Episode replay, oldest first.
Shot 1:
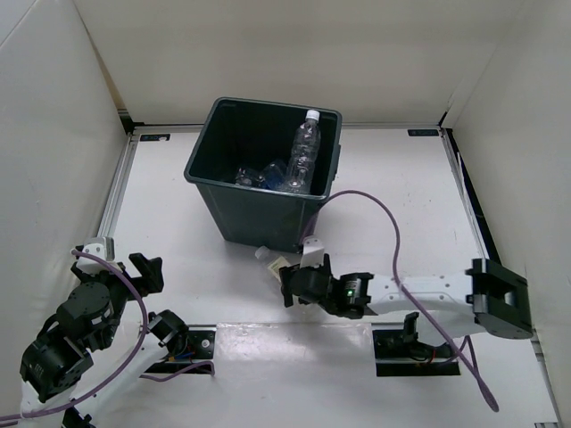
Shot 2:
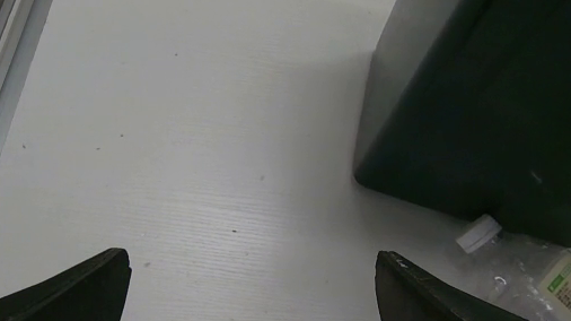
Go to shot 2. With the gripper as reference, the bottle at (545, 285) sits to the right.
